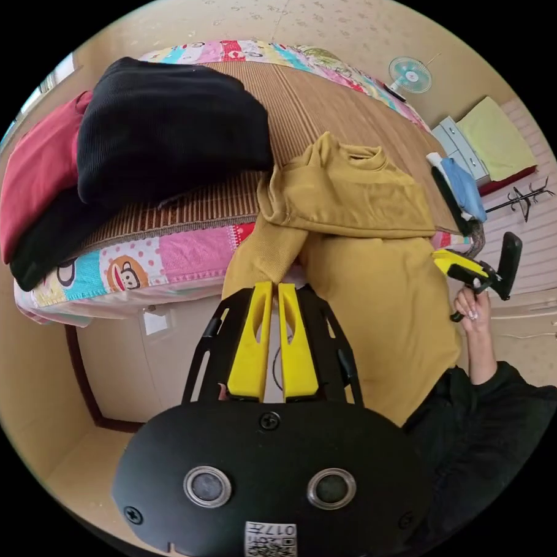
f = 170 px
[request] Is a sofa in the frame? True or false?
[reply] false
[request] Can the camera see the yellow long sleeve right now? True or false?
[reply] true
